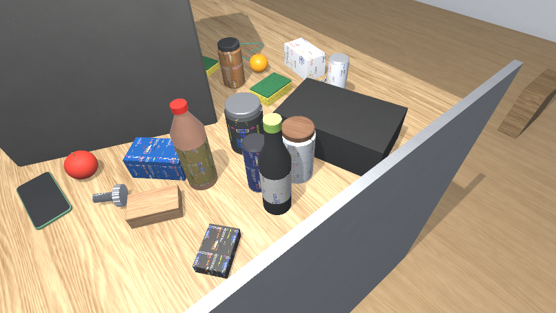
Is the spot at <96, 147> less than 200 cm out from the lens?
yes
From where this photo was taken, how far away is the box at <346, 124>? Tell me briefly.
Close to 67.6 cm.
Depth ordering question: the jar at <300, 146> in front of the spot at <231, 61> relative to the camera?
yes
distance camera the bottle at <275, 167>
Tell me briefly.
Maybe 52.8 cm.
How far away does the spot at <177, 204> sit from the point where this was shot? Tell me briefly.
61.4 cm from the camera.
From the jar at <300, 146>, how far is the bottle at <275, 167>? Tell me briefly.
About 9.0 cm apart.
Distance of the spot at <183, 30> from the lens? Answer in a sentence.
It's roughly 64.1 cm from the lens.
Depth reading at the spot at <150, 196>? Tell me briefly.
Depth: 62.9 cm.
